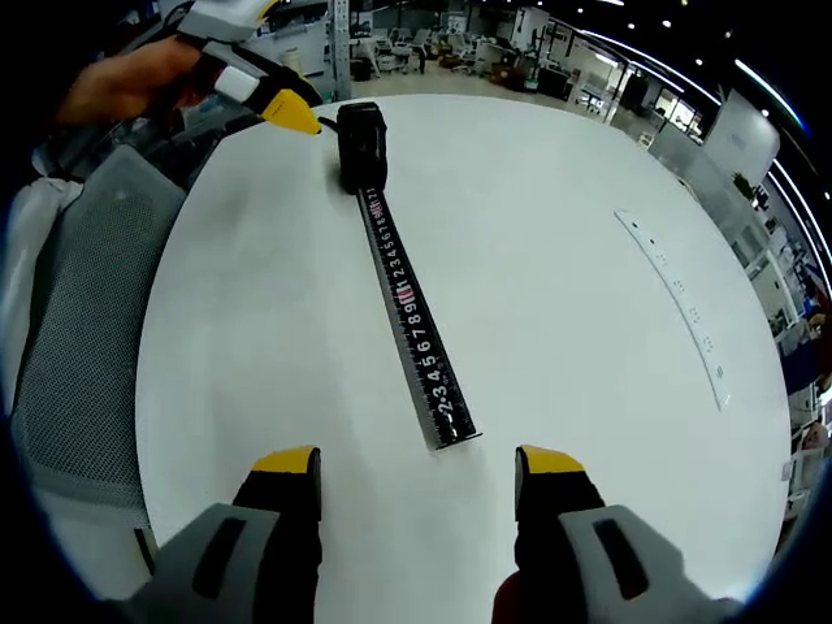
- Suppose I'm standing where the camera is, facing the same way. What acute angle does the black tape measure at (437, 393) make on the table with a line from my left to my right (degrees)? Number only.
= 75
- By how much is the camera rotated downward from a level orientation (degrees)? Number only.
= 60
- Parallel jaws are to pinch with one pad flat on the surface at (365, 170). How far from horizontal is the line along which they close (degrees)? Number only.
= 15
